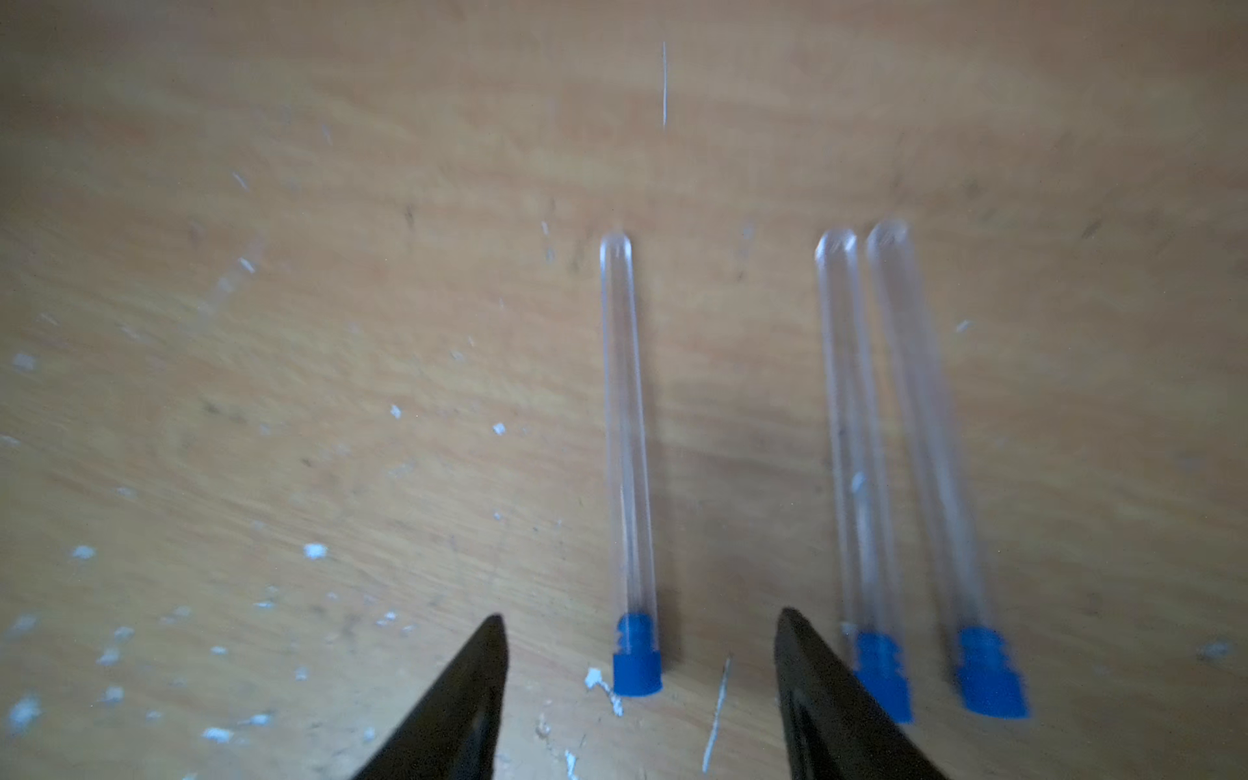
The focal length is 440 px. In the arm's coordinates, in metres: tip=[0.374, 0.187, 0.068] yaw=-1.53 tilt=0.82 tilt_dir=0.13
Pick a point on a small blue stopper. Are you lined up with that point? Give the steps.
Small blue stopper: at (639, 662)
Spot straight below the gripper: (650, 606)
Error right in the picture: about -0.004 m
Error up in the picture: about -0.015 m
Picture right, in the arm's axes = (cos(yaw), sin(yaw)) = (cos(-1.53), sin(-1.53)) = (0.041, -0.999)
Picture up, in the arm's axes = (-sin(yaw), cos(yaw)) = (0.999, 0.041)
Move = error right * picture right + error up * picture up = -0.004 * (0.041, -0.999) + (-0.015) * (0.999, 0.041) = (-0.015, 0.003) m
New position = tip + move = (0.374, 0.187) + (-0.015, 0.003) = (0.359, 0.190) m
Distance to move = sqrt((-0.015)^2 + 0.003^2) = 0.015 m
Lined up (within 0.02 m)? 0.015 < 0.02, so yes
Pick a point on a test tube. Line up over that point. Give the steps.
Test tube: at (990, 684)
Spot straight below the gripper: (650, 606)
Error right in the picture: about 0.098 m
Error up in the picture: about -0.017 m
Picture right, in the arm's axes = (cos(yaw), sin(yaw)) = (cos(-1.53), sin(-1.53)) = (0.041, -0.999)
Picture up, in the arm's axes = (-sin(yaw), cos(yaw)) = (0.999, 0.041)
Move = error right * picture right + error up * picture up = 0.098 * (0.041, -0.999) + (-0.017) * (0.999, 0.041) = (-0.013, -0.099) m
New position = tip + move = (0.374, 0.187) + (-0.013, -0.099) = (0.361, 0.088) m
Distance to move = sqrt((-0.013)^2 + (-0.099)^2) = 0.100 m
Lined up to begin with (within 0.02 m)? 0.100 >= 0.02, so no
